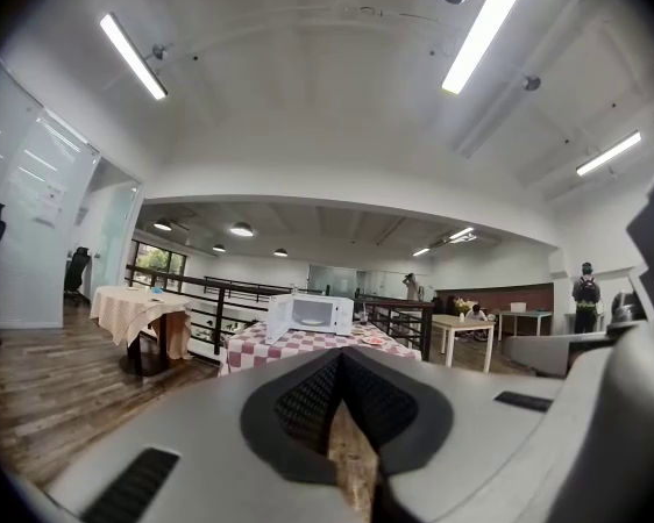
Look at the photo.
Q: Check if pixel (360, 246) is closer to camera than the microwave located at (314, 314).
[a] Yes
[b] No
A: [b] No
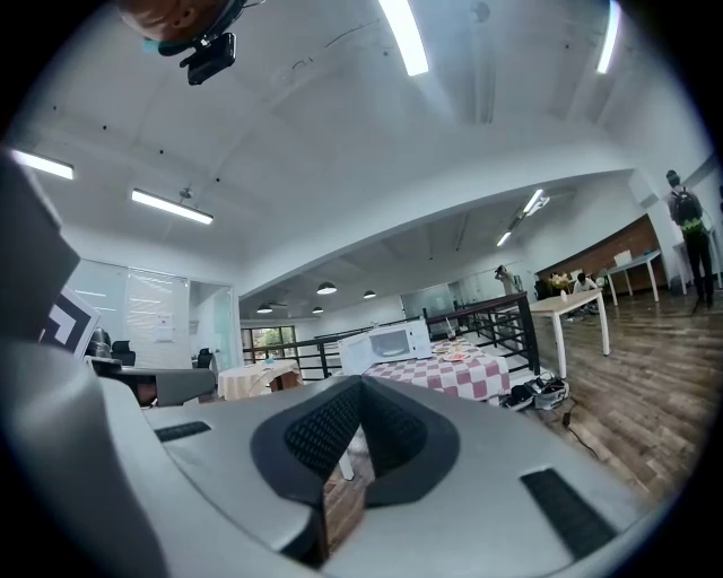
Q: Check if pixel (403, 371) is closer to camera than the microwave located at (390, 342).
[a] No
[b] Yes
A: [b] Yes
